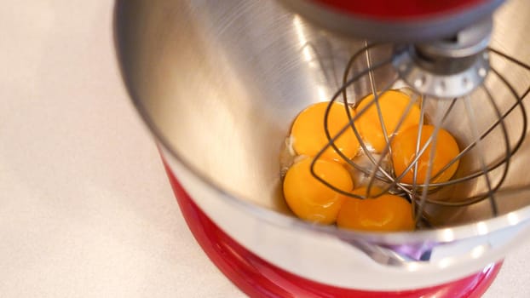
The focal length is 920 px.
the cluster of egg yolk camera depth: 536 mm
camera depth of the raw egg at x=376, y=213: 489 mm
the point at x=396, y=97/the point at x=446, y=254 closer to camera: the point at x=446, y=254
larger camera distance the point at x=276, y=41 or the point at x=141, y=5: the point at x=276, y=41
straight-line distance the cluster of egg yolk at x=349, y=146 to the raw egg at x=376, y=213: 60 mm
